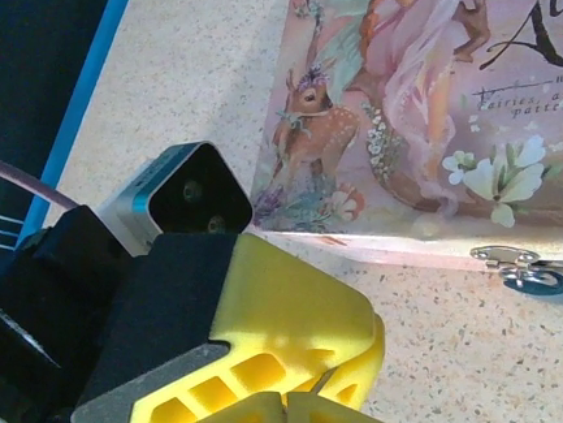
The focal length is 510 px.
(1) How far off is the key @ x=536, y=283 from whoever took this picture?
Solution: 0.201 m
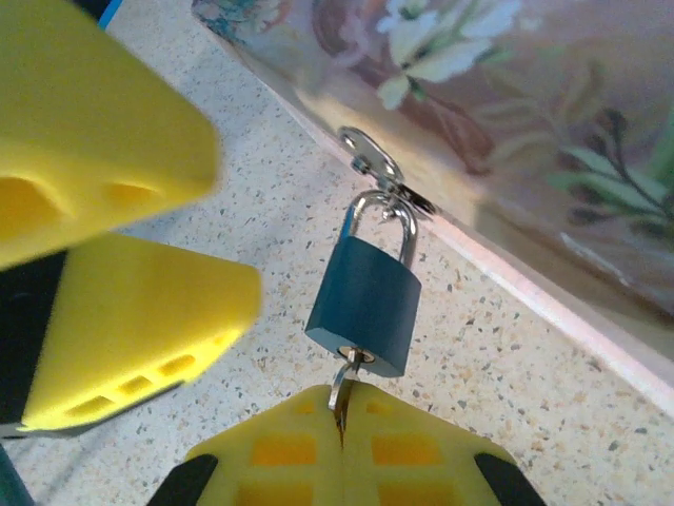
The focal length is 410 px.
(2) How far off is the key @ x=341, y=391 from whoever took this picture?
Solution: 0.085 m
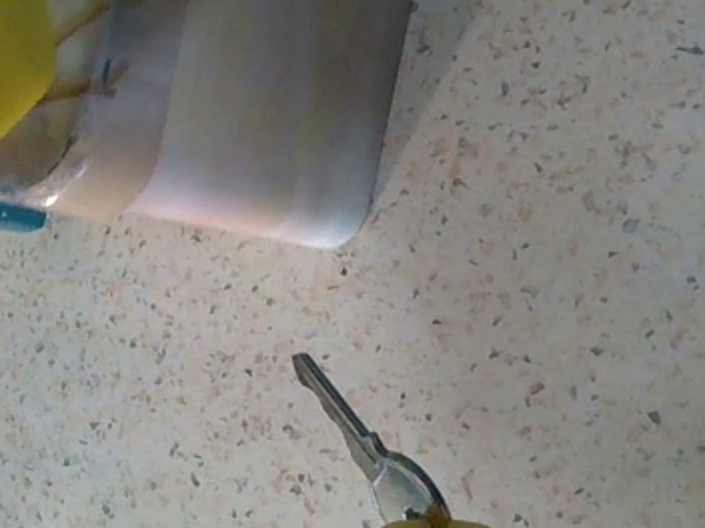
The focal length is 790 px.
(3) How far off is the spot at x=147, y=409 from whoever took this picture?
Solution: 0.238 m
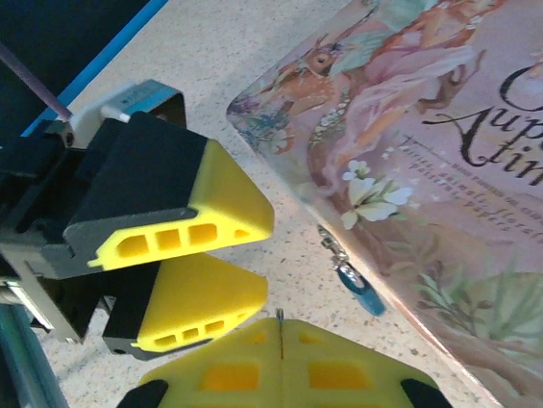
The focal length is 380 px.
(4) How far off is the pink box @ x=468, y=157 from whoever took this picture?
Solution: 0.159 m
